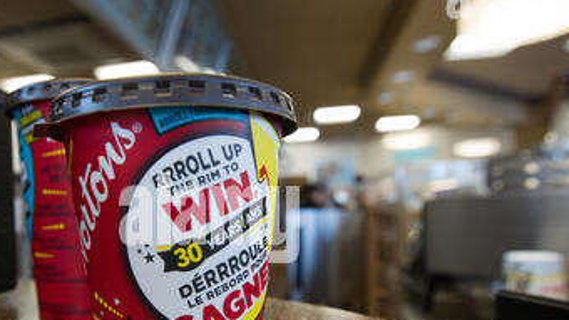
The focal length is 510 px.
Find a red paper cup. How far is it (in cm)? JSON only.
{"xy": [174, 223], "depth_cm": 19.0}
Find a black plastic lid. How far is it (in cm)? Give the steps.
Pixel: (173, 98)
Opposite edges: (56, 98), (290, 98)
Apparent span = 290 - 56 = 234 px
Physical span ~ 8.6 cm
Distance from the camera = focal length * physical span / apparent span = 510 * 8.6 / 234 = 18.7 cm
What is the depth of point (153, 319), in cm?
19.8
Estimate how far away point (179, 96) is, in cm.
18.6
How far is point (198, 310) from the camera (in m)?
0.198
